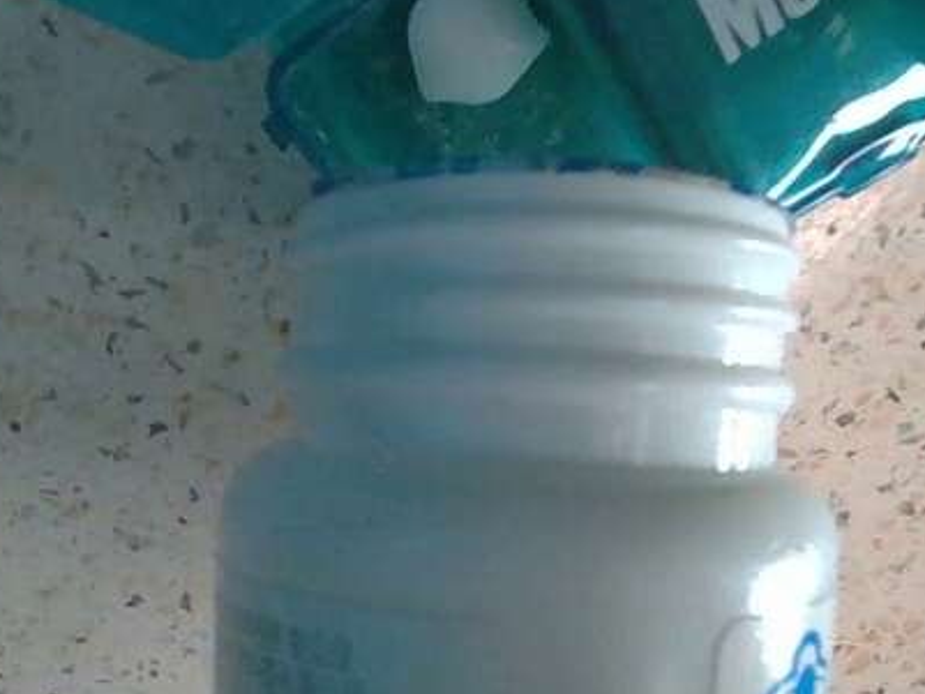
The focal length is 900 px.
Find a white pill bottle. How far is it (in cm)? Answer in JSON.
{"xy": [531, 575], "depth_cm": 5.0}
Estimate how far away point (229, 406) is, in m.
0.117
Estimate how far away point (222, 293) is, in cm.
10.9
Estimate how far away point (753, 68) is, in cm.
7.6
